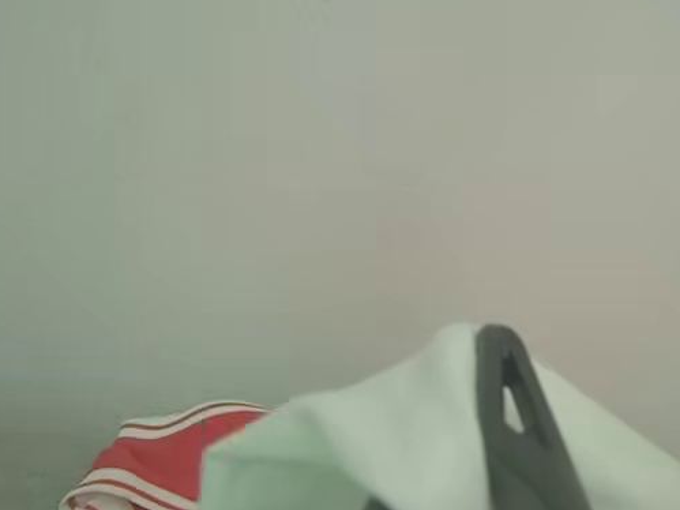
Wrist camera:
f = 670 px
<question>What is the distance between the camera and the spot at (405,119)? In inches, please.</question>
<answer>17.7</answer>
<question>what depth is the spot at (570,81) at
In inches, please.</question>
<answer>17.9</answer>
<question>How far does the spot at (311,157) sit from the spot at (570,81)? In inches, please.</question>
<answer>7.3</answer>
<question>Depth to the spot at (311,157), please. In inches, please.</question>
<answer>17.7</answer>
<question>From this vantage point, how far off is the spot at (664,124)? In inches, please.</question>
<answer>18.6</answer>
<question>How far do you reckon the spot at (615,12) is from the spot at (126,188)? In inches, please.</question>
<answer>13.4</answer>
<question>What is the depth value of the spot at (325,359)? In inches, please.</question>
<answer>19.6</answer>
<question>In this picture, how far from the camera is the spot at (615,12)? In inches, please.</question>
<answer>17.5</answer>
